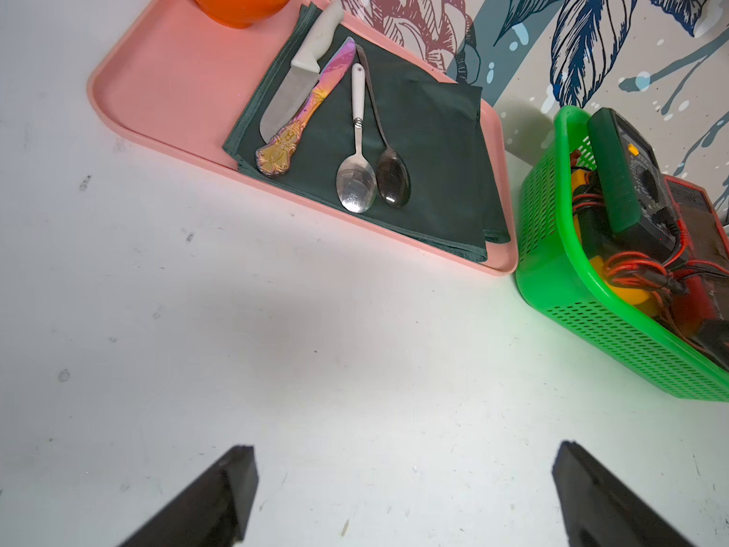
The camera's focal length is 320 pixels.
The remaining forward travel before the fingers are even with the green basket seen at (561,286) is 20.5 centimeters.
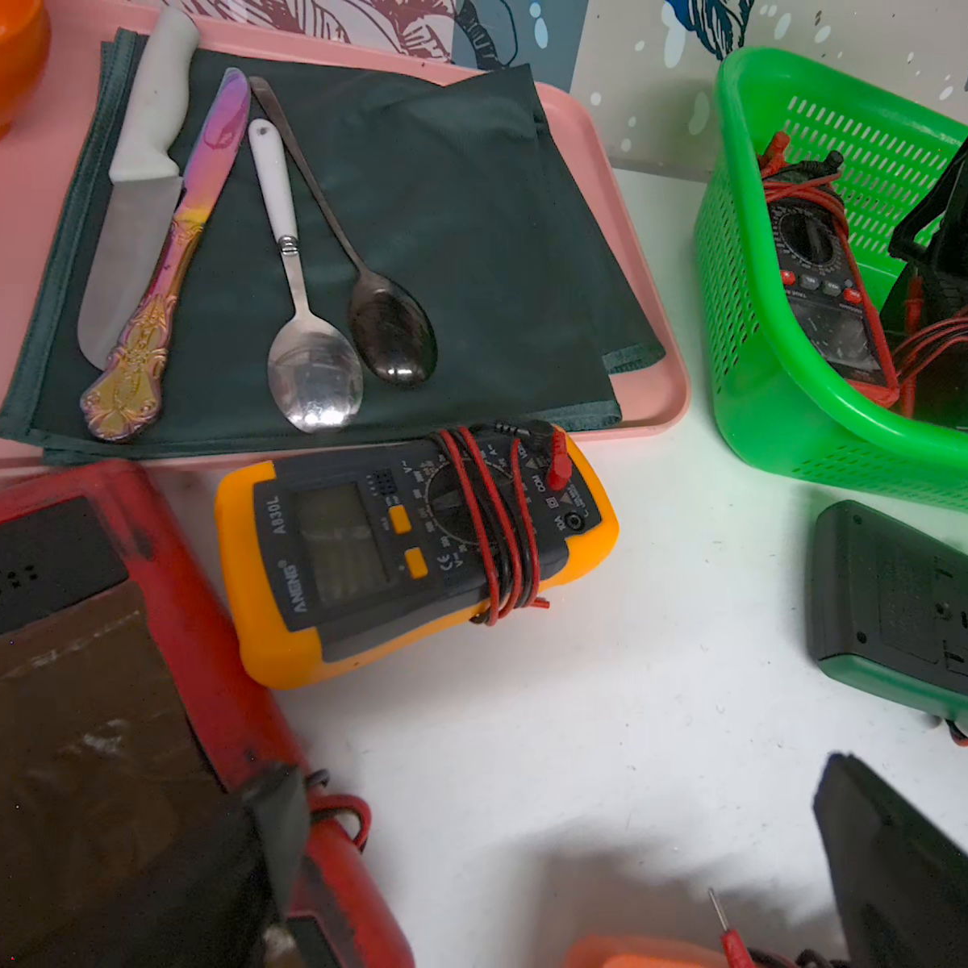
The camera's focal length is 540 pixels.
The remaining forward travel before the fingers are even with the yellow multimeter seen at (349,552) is 8.8 centimeters.
